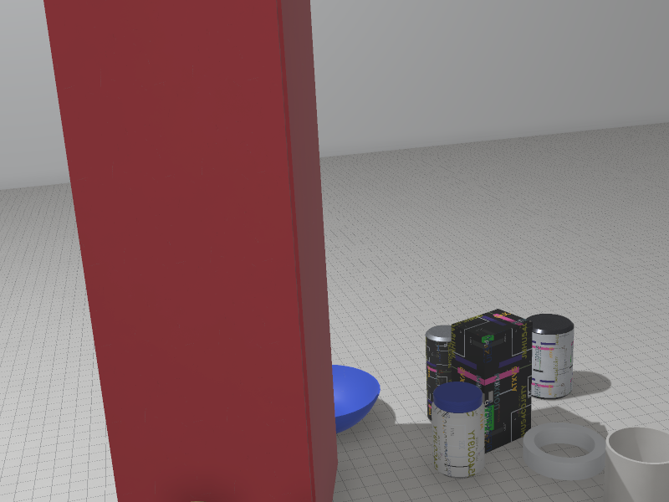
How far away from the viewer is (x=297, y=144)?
0.806 metres

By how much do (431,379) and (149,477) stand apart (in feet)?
1.478

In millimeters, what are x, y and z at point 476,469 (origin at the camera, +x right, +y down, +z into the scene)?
(177, 273, 1062)

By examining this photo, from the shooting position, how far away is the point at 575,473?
1046mm

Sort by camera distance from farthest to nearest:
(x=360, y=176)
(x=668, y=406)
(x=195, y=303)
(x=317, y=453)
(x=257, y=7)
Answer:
1. (x=360, y=176)
2. (x=668, y=406)
3. (x=317, y=453)
4. (x=195, y=303)
5. (x=257, y=7)

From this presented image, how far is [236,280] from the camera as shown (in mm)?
802

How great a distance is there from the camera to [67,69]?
0.755m

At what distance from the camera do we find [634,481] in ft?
3.062

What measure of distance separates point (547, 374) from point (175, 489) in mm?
599

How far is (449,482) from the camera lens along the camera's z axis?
105.9 cm

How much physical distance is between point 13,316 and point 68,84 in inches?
42.32

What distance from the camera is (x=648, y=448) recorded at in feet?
3.282

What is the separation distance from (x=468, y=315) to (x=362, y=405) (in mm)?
428

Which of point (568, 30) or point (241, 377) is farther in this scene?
point (568, 30)

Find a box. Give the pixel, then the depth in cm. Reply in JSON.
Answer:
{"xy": [497, 371], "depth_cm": 109.6}

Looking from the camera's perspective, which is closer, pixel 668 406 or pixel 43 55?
pixel 668 406

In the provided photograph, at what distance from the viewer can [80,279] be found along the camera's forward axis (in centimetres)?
192.3

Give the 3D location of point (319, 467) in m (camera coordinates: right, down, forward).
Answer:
(-0.017, 0.231, 0.907)
